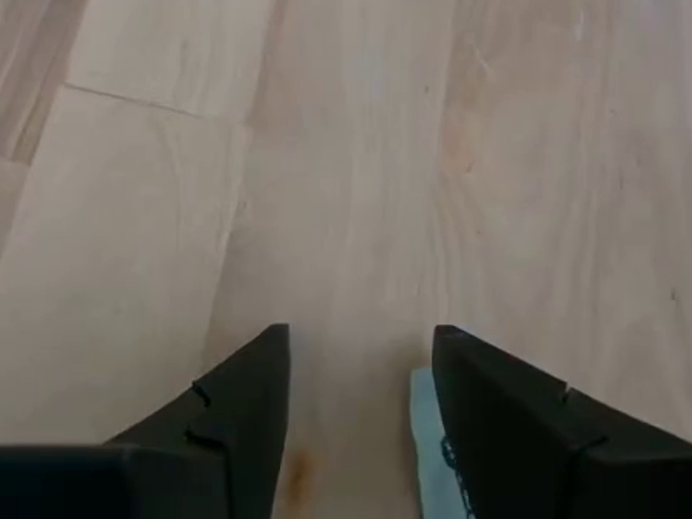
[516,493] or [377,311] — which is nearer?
[516,493]

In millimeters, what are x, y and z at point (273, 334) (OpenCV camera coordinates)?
(-15, 15, 98)

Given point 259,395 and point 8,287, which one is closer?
point 259,395

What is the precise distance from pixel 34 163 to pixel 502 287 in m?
0.112

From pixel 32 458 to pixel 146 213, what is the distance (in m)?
0.081

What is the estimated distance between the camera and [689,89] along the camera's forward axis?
0.155m

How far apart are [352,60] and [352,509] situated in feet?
0.349

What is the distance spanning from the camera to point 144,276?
0.344 ft

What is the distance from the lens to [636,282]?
0.136m

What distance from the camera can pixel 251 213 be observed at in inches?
4.47

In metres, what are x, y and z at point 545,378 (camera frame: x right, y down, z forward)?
(0.031, 0.019, 0.081)

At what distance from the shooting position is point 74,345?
0.099m

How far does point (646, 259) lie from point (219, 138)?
116 mm

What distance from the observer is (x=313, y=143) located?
0.121m

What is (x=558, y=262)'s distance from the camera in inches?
5.21

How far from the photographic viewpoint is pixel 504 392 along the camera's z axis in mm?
76

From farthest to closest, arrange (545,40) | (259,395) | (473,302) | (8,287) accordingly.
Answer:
(545,40), (473,302), (8,287), (259,395)

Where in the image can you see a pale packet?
(435, 443)
